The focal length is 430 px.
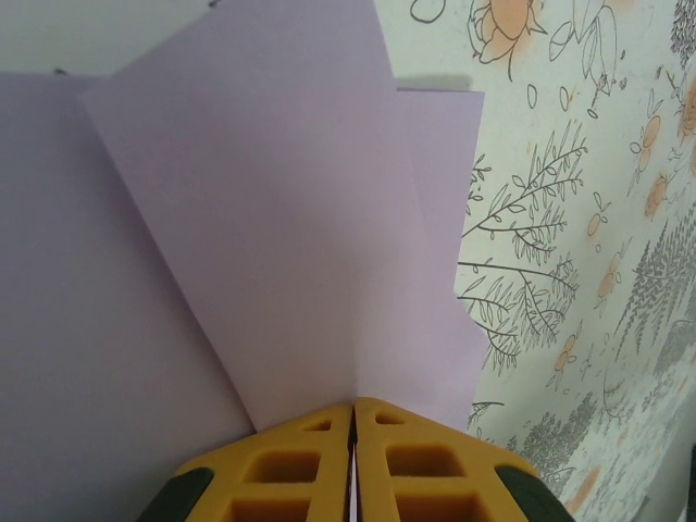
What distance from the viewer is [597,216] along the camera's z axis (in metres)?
0.146

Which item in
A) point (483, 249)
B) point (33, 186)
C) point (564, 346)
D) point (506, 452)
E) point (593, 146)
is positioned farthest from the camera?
point (564, 346)

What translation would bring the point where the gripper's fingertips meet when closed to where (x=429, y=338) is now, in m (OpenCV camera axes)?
(0.018, -0.017, 0.004)

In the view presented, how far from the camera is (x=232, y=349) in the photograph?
0.215 ft

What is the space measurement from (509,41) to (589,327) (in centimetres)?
13.9

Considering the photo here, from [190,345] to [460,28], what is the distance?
0.071 m

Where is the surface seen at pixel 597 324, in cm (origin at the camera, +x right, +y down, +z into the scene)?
(11.1, 2.8, 18.6)

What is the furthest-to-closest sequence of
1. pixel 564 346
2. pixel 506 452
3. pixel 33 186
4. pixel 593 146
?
pixel 564 346 > pixel 593 146 > pixel 506 452 > pixel 33 186

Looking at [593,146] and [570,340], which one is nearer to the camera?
[593,146]

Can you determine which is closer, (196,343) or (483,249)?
(196,343)

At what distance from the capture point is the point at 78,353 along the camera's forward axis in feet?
0.177

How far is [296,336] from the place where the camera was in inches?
2.84

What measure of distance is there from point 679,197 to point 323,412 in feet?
0.691

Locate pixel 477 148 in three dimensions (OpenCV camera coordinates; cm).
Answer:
(2.9, -2.4, 9.2)

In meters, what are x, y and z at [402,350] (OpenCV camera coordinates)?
(0.013, 0.019, 0.092)

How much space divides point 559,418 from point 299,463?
6.66 inches

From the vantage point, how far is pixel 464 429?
0.433 ft

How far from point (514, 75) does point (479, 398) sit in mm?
93

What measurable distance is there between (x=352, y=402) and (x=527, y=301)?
73mm

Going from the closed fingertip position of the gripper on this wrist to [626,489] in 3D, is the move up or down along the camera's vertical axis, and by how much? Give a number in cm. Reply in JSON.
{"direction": "down", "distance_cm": 19.8}

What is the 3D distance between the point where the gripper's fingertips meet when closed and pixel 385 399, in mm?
9

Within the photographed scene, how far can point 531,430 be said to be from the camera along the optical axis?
0.176 metres

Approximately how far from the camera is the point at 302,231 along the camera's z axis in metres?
0.065

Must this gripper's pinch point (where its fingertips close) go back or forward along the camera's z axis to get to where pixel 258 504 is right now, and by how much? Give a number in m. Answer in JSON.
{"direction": "back", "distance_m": 0.035}

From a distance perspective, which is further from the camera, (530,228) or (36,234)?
(530,228)

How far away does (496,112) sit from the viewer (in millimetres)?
91

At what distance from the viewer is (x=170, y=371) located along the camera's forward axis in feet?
0.203
